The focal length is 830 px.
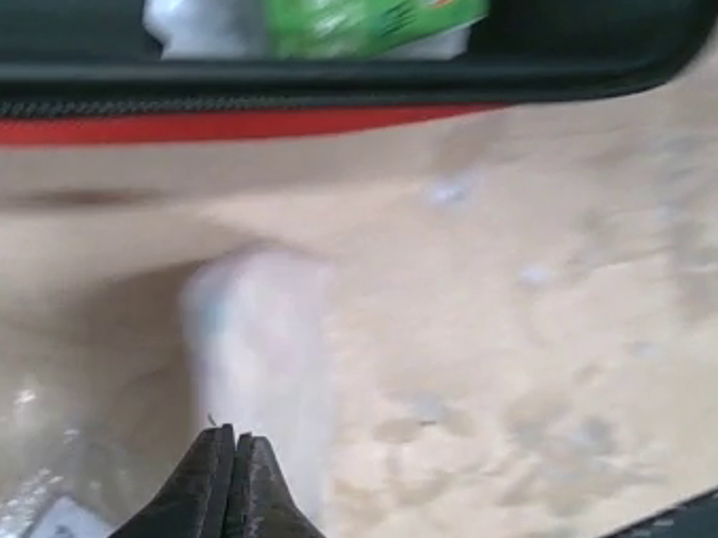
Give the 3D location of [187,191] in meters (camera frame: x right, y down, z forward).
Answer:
(-0.045, -0.020, 0.215)

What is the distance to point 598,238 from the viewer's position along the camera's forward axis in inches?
12.19

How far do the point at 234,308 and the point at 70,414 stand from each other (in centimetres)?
4.9

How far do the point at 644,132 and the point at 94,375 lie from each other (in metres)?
0.222

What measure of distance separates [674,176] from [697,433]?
0.109m

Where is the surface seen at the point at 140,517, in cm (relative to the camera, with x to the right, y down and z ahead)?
(-2.7, 3.1, 9.9)

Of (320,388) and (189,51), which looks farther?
(320,388)

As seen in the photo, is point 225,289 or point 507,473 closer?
point 225,289

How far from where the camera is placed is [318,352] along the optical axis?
239 mm

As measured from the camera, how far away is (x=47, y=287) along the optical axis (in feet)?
0.642

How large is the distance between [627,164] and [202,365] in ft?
0.604

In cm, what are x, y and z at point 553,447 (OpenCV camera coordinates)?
(7.0, 6.5, 30.5)

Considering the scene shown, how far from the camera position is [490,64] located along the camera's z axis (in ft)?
0.524

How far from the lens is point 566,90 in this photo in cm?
16.8

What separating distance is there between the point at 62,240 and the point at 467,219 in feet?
0.430

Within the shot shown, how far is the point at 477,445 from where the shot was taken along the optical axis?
28.2 centimetres

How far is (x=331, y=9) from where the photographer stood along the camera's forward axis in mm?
191

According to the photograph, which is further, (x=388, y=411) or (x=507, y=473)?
(x=507, y=473)

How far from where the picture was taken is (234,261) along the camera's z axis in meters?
0.221

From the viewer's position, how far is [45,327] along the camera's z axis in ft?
0.642

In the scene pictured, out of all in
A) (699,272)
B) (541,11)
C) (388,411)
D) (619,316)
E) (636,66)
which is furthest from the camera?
(699,272)

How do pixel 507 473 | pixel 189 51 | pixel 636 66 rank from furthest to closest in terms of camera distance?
pixel 507 473, pixel 189 51, pixel 636 66

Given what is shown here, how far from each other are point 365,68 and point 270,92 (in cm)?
2.0
